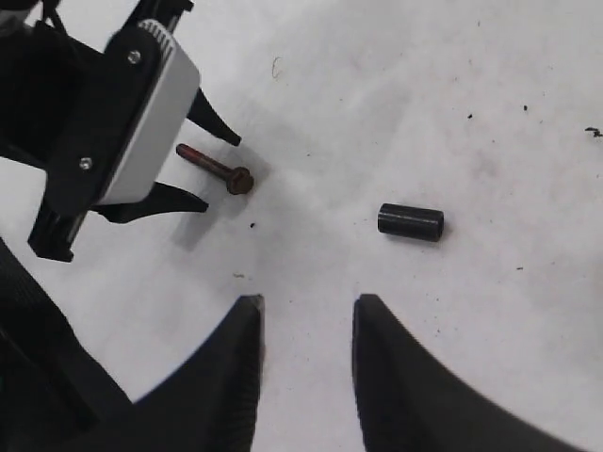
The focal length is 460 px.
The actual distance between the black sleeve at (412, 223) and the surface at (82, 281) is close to 264 mm.
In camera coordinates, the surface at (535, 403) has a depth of 229 mm.
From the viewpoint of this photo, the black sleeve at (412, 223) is 256 mm away.
